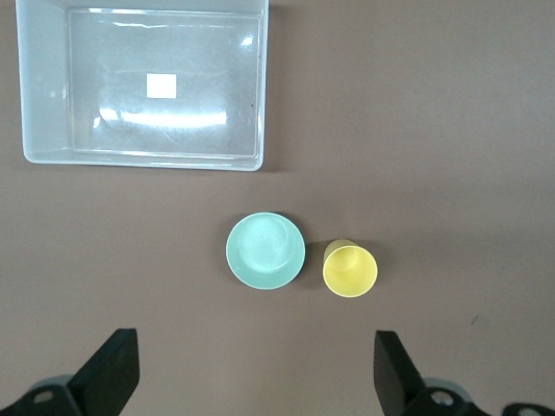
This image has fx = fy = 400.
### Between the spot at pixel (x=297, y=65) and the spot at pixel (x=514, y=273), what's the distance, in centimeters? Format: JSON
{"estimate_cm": 48.9}

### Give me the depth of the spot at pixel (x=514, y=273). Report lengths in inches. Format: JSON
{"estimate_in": 25.9}

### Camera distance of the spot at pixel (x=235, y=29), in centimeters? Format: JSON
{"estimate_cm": 60.3}

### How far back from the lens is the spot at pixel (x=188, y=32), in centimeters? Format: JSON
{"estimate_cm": 60.4}

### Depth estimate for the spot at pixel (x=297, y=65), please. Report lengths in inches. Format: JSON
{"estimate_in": 24.0}

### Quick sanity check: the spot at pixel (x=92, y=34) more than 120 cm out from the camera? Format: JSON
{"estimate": false}

